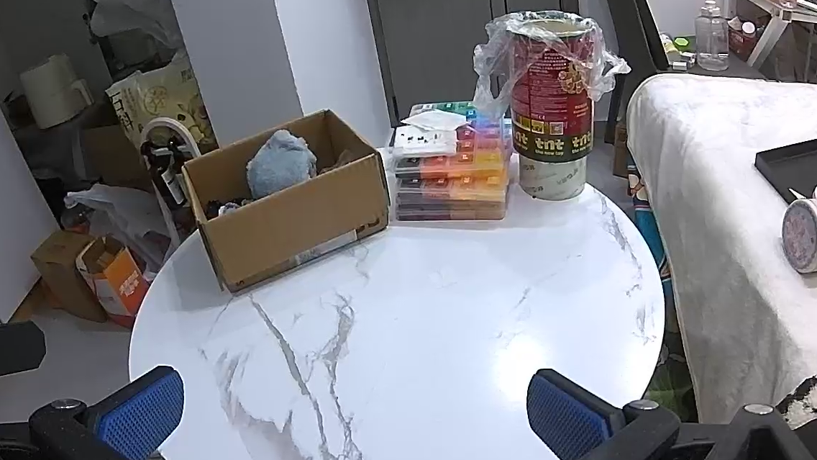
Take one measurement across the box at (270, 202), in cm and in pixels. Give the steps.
Physical size: about 20.5 cm
Endpoints: (200, 231), (381, 159)
Apparent size = sqrt((381 - 200)^2 + (231 - 159)^2) = 195 px
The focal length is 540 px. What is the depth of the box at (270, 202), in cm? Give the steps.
Distance from the camera = focal length * physical size / apparent size = 540 * 20.5 / 195 = 56.8 cm
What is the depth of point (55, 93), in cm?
179.1
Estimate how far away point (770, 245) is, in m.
0.787
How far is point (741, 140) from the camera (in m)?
1.044
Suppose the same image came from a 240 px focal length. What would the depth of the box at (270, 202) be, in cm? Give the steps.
Distance from the camera = focal length * physical size / apparent size = 240 * 20.5 / 195 = 25.2 cm
